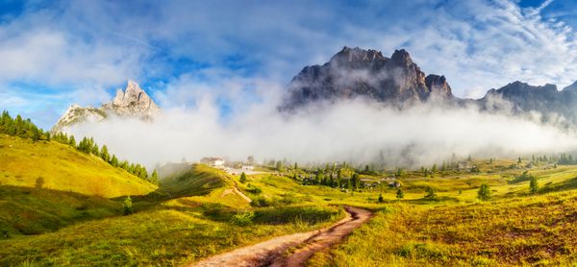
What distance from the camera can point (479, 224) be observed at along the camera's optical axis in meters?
26.7

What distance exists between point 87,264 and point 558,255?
2802 centimetres

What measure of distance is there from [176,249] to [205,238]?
121 inches

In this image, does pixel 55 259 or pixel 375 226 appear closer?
pixel 55 259

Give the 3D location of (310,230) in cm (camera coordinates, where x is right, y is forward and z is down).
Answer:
(206, 2861, 929)

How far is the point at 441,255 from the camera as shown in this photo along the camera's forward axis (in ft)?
64.2

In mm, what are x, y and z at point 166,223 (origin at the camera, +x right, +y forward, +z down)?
(-17435, 43062, 12887)

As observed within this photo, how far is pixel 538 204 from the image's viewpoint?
1187 inches

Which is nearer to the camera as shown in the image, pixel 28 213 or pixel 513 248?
pixel 513 248

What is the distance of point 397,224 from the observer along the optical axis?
3241 cm

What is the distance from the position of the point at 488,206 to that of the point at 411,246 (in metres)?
17.9

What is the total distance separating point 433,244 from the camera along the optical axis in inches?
872

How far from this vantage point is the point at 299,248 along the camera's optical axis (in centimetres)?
2027

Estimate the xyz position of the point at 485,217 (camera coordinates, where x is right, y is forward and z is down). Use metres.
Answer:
(18.85, 28.80, 8.06)

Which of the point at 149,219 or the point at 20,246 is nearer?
the point at 20,246

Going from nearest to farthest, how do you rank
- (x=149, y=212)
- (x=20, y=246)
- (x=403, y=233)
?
(x=403, y=233) → (x=20, y=246) → (x=149, y=212)

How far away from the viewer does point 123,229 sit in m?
37.4

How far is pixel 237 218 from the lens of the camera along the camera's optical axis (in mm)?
38438

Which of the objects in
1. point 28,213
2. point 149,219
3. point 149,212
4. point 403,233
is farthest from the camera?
point 28,213

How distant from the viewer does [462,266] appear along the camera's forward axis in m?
17.2

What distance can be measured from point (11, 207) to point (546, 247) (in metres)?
104

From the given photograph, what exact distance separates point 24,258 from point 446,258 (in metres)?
32.8

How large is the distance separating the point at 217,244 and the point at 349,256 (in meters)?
8.92
